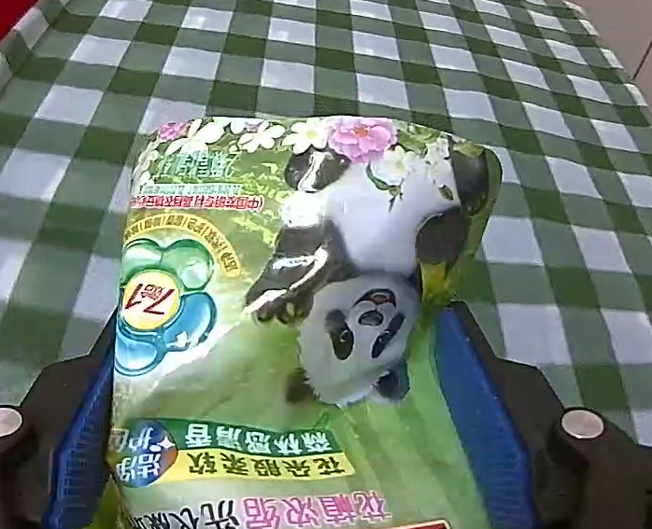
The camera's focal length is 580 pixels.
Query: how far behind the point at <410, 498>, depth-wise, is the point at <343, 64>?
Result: approx. 268 millimeters
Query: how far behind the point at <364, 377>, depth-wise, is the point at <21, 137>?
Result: approx. 152 millimeters
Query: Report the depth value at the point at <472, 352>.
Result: approx. 103 millimeters
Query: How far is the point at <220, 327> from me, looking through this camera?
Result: approx. 98 millimeters
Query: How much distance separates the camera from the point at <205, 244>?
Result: approx. 103 millimeters
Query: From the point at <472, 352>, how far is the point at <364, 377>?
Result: approx. 21 millimeters
